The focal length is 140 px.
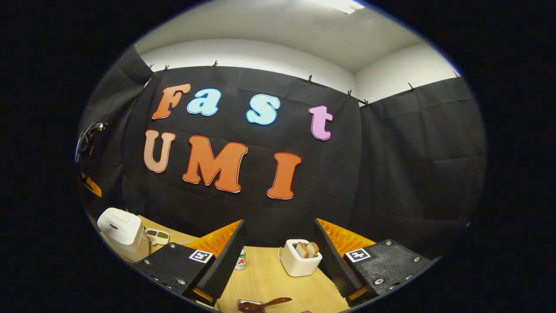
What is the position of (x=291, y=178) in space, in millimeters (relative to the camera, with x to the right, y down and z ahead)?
(72, 118, 779)

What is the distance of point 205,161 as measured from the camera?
27.02 inches

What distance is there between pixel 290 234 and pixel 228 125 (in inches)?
32.28

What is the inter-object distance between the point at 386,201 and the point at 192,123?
125.6 cm

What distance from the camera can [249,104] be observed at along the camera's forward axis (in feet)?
2.456

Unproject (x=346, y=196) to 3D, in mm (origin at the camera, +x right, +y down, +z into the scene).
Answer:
(460, 287, 843)

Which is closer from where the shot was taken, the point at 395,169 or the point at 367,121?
the point at 395,169

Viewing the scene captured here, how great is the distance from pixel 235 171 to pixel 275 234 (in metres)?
0.496

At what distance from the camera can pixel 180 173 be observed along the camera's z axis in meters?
0.655

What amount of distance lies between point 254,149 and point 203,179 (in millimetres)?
344

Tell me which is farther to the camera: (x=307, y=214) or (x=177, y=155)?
(x=307, y=214)

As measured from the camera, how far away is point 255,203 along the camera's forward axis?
2.397ft

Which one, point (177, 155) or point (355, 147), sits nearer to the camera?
point (177, 155)

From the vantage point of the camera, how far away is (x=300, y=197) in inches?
30.78

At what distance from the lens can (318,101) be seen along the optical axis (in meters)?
0.864

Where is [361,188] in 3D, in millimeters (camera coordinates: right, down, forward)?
(574, 224, 830)

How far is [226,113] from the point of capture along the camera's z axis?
2.357 feet

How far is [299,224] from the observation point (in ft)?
2.516

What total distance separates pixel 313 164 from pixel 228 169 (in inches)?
19.26

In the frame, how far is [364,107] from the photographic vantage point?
0.981 m

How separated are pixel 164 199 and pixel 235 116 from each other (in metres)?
0.737
